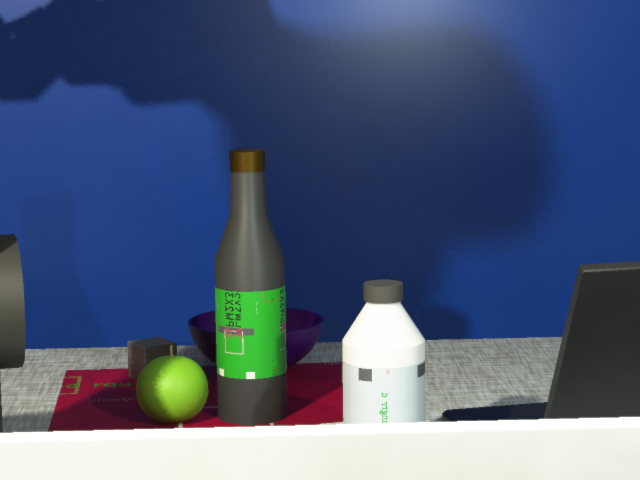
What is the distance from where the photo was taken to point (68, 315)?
6.613 ft

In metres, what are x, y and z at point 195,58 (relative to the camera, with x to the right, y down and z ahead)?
(-0.138, -0.201, 1.975)

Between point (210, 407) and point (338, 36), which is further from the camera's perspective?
point (338, 36)

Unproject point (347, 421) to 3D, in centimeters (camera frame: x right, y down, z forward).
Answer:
(2.1, 13.9, 136.5)

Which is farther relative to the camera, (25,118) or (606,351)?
(25,118)

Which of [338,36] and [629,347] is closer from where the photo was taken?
[629,347]

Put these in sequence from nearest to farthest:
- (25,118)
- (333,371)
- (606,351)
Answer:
(606,351)
(333,371)
(25,118)

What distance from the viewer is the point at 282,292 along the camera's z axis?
151.6 cm

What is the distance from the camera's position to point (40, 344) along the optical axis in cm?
202.0

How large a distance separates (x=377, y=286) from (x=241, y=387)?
0.216 meters

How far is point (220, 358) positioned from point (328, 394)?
137 millimetres

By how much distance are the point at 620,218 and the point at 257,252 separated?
25.98 inches

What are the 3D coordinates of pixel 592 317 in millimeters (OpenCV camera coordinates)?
(184, 52, 1203)

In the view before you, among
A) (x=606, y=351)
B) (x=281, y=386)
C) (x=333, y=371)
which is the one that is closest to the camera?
(x=606, y=351)

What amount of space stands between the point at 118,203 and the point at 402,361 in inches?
28.68

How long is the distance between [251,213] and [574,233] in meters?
0.629

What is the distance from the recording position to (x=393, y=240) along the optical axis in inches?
79.43

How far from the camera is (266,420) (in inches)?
59.74

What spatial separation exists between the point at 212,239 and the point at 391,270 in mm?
206

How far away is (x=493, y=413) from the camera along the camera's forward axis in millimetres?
1495

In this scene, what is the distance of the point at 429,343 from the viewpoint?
5.964 feet

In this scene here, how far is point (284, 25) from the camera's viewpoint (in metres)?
1.974

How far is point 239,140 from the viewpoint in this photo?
199.2 cm
